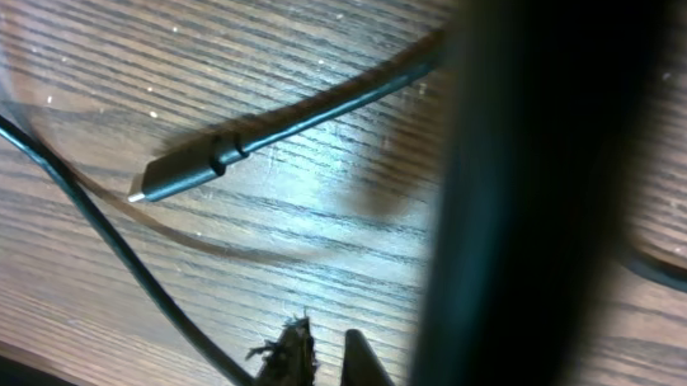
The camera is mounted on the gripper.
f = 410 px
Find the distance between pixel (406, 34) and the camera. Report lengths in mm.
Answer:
~80 mm
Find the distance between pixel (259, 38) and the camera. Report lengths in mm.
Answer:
~87 mm
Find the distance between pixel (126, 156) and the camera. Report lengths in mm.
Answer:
~116 mm
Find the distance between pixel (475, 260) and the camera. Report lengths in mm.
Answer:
~109 mm
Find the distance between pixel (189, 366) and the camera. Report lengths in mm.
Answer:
~184 mm
